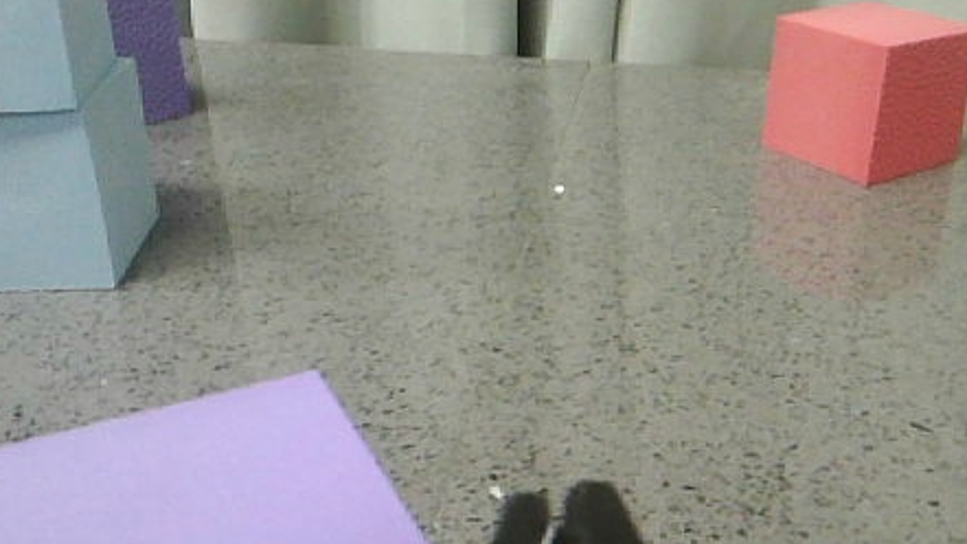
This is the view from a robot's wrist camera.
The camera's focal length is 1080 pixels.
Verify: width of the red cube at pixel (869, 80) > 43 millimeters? Yes
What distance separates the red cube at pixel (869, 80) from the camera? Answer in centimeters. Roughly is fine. 44
